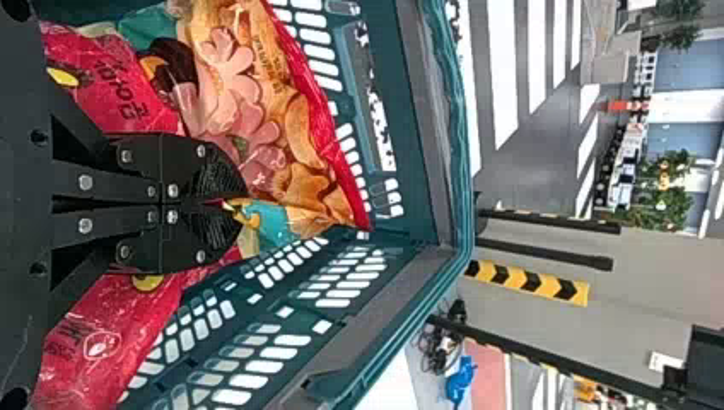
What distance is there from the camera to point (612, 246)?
2.366 meters

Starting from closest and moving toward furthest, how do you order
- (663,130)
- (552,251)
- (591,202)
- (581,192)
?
(552,251)
(581,192)
(591,202)
(663,130)

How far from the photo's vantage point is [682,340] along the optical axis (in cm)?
183.4

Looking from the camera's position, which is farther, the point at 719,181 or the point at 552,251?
the point at 719,181

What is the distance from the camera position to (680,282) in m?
1.993

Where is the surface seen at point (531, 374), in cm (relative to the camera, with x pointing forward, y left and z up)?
(504.9, -232.9, -236.0)

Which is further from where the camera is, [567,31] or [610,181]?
[610,181]

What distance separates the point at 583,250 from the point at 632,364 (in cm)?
69.8

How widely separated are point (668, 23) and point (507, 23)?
1057.7cm

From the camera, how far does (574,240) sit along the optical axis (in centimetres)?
252.9

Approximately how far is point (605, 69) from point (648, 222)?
4.448 metres

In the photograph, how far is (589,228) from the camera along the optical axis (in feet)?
7.400

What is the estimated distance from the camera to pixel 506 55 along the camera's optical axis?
2.806m

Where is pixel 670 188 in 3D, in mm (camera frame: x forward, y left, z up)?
(8333, -6997, 332)

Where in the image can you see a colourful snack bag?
[263,110]

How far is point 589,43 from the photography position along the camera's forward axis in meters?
5.194

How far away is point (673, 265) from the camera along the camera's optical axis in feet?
6.930

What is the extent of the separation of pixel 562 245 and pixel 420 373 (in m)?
1.279
